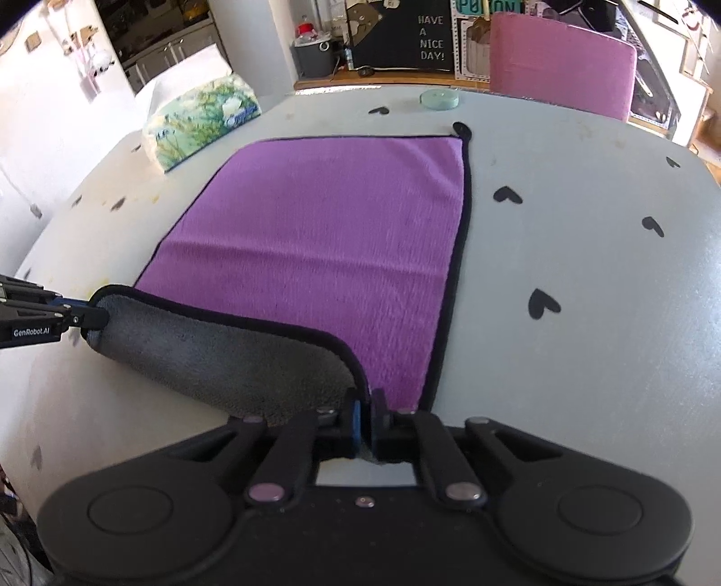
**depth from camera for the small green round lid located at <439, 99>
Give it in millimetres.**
approx. 371 millimetres

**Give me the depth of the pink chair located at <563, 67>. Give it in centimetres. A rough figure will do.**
approx. 107 centimetres

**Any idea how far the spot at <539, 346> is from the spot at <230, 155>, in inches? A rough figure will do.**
approx. 17 inches

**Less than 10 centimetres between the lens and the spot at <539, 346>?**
no

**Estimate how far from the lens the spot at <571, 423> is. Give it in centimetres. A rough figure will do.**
approx. 17 centimetres

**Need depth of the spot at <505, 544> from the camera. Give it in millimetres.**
approx. 41 millimetres

